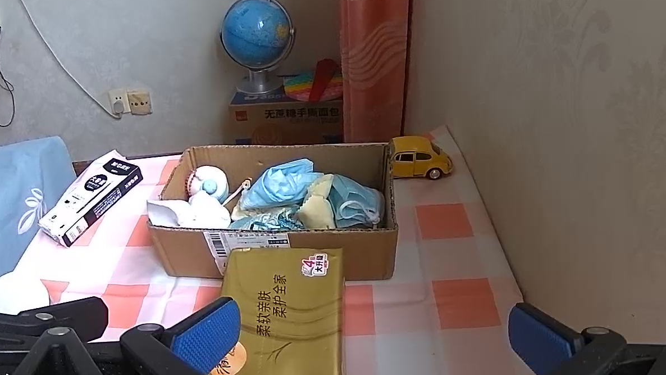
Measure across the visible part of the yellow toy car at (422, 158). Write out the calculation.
Actual span ≈ 4.9 cm
Edge pixels: (422, 136), (422, 176)
Span in the image = 176 - 136 = 40 px
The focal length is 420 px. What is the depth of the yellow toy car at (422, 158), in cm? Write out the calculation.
Distance from the camera = focal length · actual span / span in the image = 420 · 4.9 / 40 = 51.5 cm
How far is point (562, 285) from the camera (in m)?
0.310
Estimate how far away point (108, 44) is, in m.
1.120
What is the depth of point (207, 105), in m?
1.322
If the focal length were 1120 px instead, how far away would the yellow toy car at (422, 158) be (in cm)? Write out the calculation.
Distance from the camera = focal length · actual span / span in the image = 1120 · 4.9 / 40 = 137.2 cm
